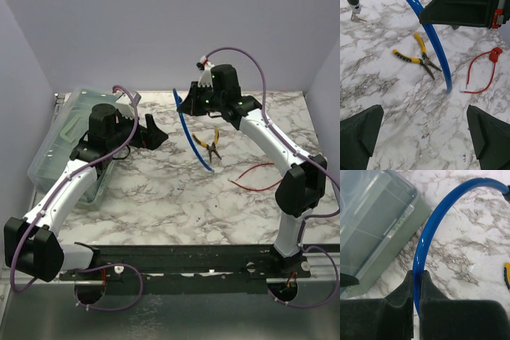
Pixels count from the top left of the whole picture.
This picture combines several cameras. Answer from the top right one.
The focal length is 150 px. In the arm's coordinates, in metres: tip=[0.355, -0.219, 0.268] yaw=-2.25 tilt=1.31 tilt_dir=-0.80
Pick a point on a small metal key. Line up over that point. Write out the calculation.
Small metal key: pixel (357, 18)
Spot straight below the gripper: (384, 136)
Offset right in the image: about -0.119 m
Offset up in the image: about 0.316 m
Image right, in the arm's axes = (cos(yaw), sin(yaw)) = (cos(-2.25), sin(-2.25)) = (-0.628, -0.778)
Image up, in the arm's axes = (-sin(yaw), cos(yaw)) = (0.778, -0.628)
Move = offset right * image right + offset up * image up = -0.119 * (-0.628, -0.778) + 0.316 * (0.778, -0.628) = (0.321, -0.106) m
Target = tip + move = (0.355, -0.219) + (0.321, -0.106) = (0.676, -0.325) m
Length of the move = sqrt(0.321^2 + (-0.106)^2) = 0.338 m
Lined up already (within 0.02 m)? 0.338 >= 0.02, so no
